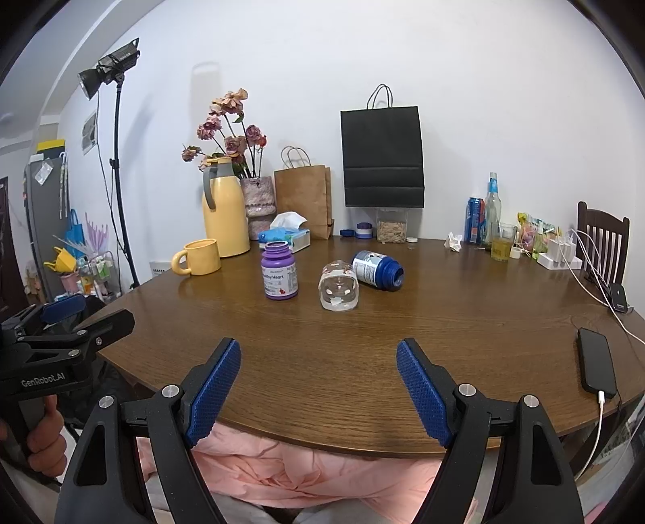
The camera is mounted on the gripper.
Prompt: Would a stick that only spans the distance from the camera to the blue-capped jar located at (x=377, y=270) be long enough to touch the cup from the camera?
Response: no

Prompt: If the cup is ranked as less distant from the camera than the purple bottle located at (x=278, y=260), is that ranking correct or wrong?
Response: wrong

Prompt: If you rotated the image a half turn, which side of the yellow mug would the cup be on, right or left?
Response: left

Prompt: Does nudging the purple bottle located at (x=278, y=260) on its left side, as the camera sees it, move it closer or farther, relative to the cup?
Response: closer

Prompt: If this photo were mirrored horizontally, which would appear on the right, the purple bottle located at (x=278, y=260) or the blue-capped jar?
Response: the purple bottle

